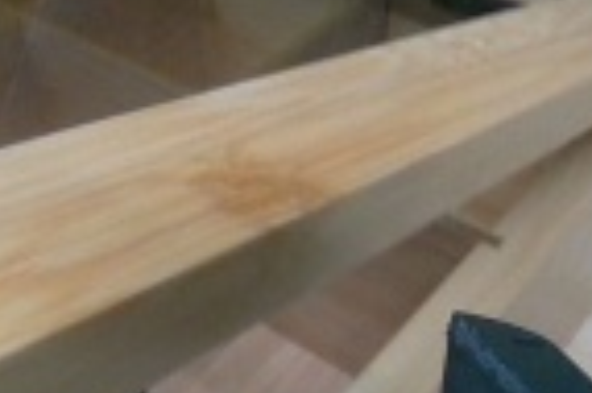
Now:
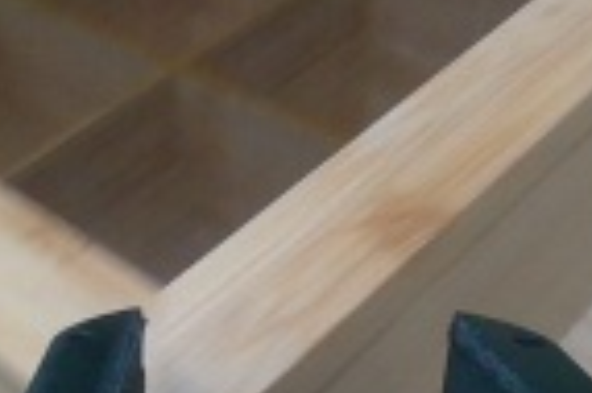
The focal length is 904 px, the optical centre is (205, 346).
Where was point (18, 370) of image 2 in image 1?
out of view
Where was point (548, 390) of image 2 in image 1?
on the gripper
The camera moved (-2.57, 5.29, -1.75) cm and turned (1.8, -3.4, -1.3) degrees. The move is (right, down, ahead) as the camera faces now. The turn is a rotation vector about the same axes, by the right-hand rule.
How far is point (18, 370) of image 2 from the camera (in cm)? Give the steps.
Match in image 1: out of view, so can't triangulate
Depth ≈ 11.4 cm
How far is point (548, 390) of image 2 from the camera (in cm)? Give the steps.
Match in image 1: it moves with the camera, so can't triangulate
Depth ≈ 8.2 cm
